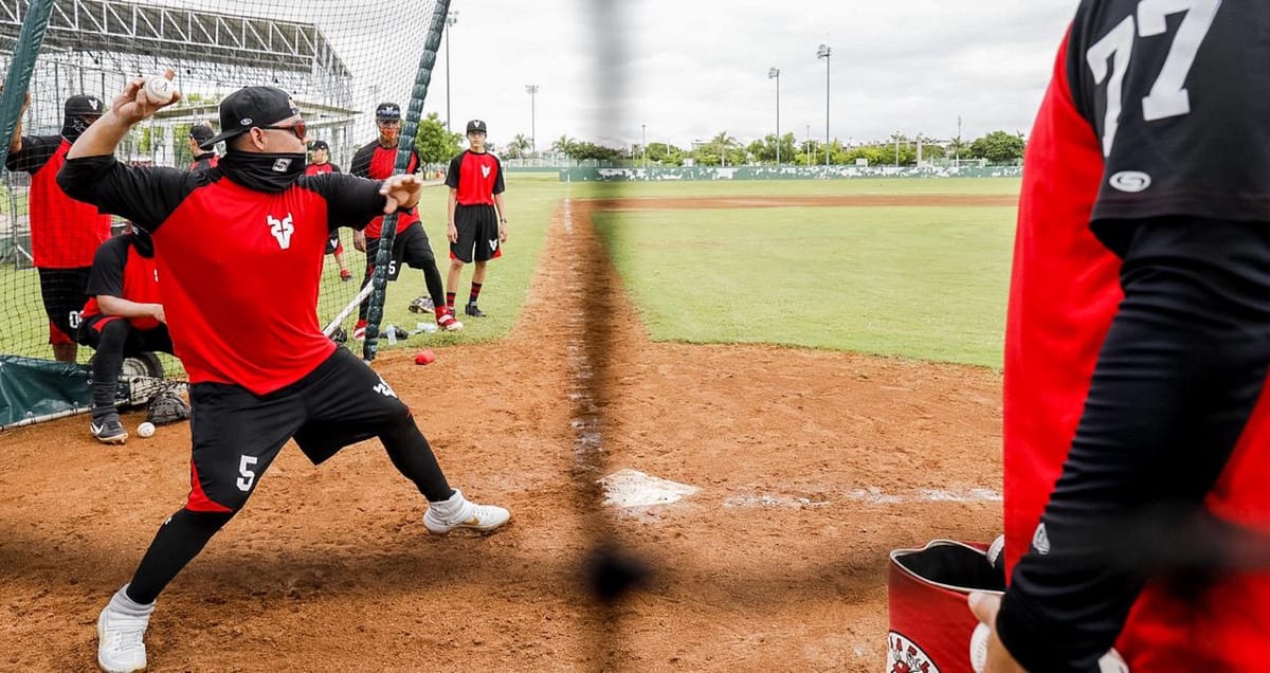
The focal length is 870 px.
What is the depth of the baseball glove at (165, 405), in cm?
541.8
